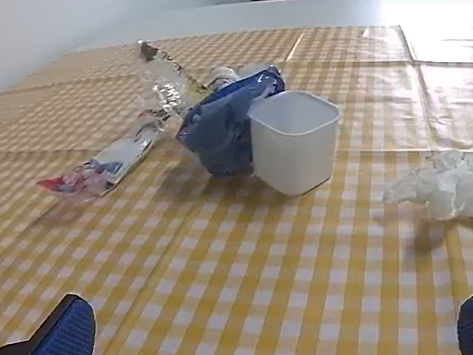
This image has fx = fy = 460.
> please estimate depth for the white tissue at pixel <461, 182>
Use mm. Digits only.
296
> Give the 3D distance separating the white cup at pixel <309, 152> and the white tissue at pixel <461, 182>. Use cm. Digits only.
11.6
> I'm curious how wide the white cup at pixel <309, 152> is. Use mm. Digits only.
66
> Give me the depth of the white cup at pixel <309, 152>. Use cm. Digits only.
34.5
